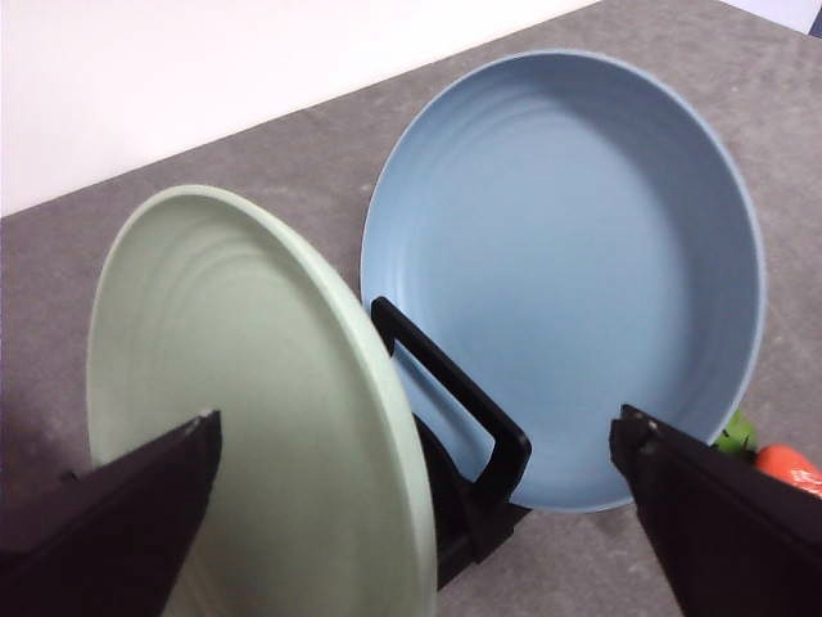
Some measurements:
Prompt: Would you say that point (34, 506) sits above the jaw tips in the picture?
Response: no

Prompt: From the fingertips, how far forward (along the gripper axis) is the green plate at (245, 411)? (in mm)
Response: 65 millimetres

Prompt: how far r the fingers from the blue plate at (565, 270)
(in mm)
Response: 154 millimetres

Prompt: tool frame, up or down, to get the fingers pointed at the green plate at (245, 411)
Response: down

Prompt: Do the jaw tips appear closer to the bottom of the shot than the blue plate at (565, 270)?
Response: yes

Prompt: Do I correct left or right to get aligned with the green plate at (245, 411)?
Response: left

